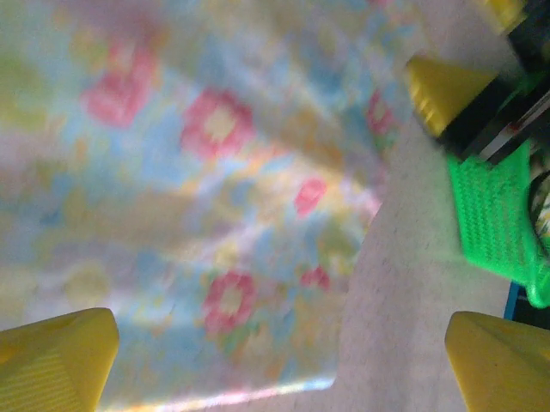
How far ahead of the fingertips, along the gripper's axis, is the green basket at (499,244)?
[1] 26.7 cm [2] 45.8 cm [3] 78.6 cm
[1]
How far are you from the pastel floral skirt at (195,146)? Measure from the fingertips.
[1] 28.7 cm [2] 15.7 cm
[2]
How far is the green basket at (499,244) laterally from where the fingertips are?
[1] right: 26.1 cm [2] left: 26.1 cm
[1]
